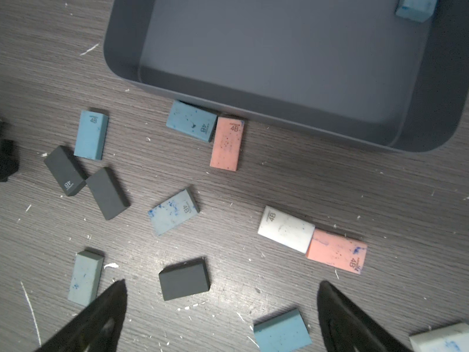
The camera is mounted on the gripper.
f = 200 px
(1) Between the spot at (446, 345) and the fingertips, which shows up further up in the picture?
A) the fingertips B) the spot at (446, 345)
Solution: A)
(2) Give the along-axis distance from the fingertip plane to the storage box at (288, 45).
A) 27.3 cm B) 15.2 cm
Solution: B)
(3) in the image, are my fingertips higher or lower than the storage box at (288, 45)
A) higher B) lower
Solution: B)
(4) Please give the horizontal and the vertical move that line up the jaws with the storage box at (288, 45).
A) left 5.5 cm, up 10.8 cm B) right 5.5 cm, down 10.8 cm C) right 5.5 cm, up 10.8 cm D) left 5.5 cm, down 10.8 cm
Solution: C)
